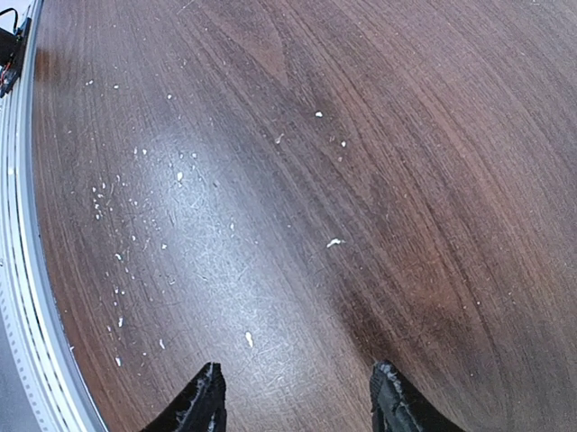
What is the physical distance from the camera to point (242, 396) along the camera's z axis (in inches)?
5.93

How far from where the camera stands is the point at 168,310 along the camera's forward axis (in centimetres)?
17.1

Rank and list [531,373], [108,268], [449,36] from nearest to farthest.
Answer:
[531,373] < [449,36] < [108,268]

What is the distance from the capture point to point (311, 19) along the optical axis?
16.3 centimetres

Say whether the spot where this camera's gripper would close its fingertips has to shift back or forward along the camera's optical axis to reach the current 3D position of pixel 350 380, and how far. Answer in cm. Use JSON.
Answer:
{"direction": "forward", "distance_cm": 4.3}

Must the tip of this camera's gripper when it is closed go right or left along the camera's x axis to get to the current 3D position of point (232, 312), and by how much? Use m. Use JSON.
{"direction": "left", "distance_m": 0.034}

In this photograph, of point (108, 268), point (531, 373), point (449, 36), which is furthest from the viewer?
point (108, 268)

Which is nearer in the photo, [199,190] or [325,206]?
[325,206]

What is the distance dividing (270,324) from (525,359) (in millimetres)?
133

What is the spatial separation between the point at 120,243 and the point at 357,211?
15.9 cm

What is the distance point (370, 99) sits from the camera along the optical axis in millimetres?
147

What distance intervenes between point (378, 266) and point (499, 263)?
2.34 inches

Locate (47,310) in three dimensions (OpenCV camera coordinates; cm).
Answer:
(-23.8, 9.4, 21.9)

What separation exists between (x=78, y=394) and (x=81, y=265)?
0.127m

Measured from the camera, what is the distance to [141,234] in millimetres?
184

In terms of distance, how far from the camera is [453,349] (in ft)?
0.398

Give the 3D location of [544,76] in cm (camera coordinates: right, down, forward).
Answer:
(13.9, -7.6, 11.7)

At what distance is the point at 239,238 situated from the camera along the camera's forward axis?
0.161 metres

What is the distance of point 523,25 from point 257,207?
19.4cm

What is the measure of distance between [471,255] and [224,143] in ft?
0.472

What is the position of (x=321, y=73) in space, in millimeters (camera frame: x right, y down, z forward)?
(16, -78, 157)

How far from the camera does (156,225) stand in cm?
18.0

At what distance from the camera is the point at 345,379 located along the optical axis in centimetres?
13.5

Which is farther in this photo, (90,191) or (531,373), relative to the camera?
(90,191)

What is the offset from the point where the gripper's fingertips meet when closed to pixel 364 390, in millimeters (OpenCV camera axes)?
(34, 33, 40)

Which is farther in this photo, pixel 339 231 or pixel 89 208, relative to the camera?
pixel 89 208

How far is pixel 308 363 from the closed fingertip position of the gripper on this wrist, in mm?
54
